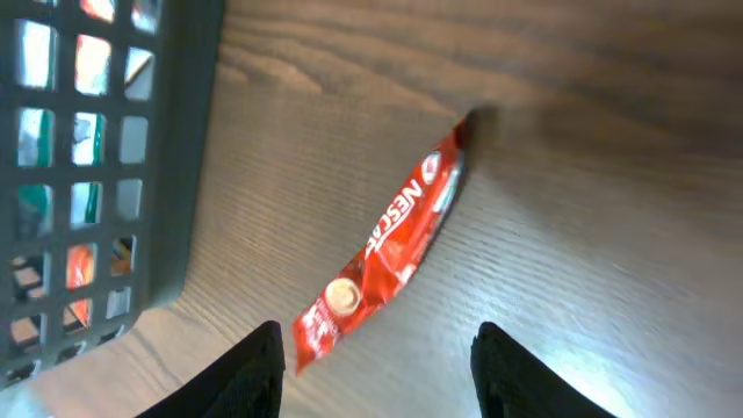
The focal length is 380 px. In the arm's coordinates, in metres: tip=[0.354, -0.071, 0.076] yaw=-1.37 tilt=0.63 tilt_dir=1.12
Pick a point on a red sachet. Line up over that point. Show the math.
Red sachet: pixel (373, 278)
Spot straight below the gripper: (468, 271)
Error right in the image ≈ -0.041 m
Error up in the image ≈ -0.006 m
Image right, in the arm's axes = (cos(yaw), sin(yaw)) = (cos(-1.37), sin(-1.37)) = (0.199, -0.980)
Image up, in the arm's axes = (-sin(yaw), cos(yaw)) = (0.980, 0.199)
Move = error right · image right + error up · image up = -0.041 · (0.199, -0.980) + (-0.006) · (0.980, 0.199) = (-0.014, 0.039) m
Goal = tip + move = (0.354, -0.071) + (-0.014, 0.039) = (0.340, -0.032) m
Length of the move = √((-0.014)² + 0.039²) = 0.041 m
Lined up to begin with (within 0.02 m)? 0.041 ≥ 0.02, so no
